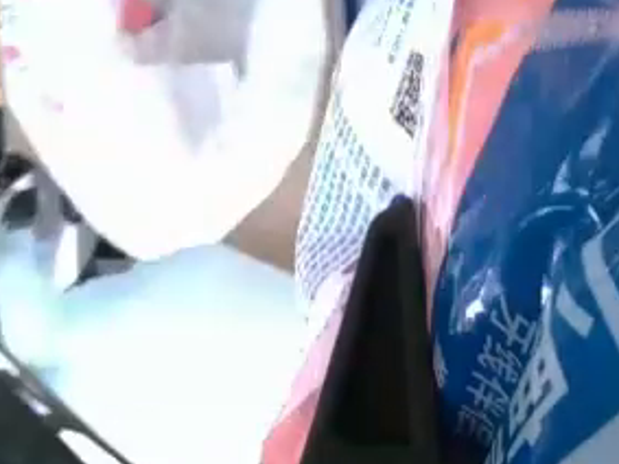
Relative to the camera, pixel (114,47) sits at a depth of 20.6 in.
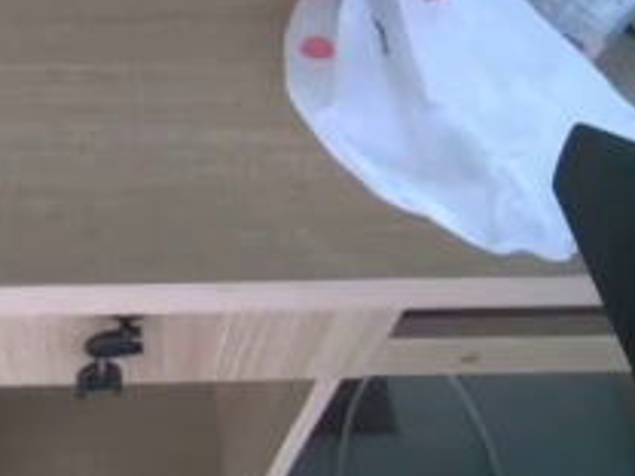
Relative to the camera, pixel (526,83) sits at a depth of 17.5 in.
